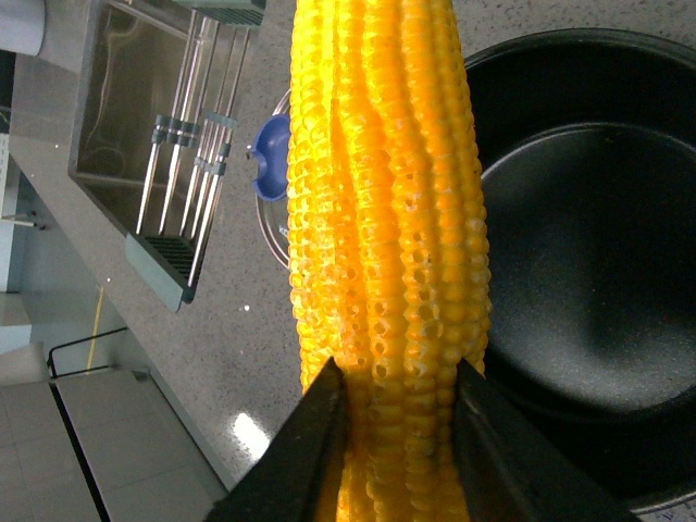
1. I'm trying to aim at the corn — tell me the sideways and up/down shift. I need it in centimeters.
0.1 right, 2.4 up
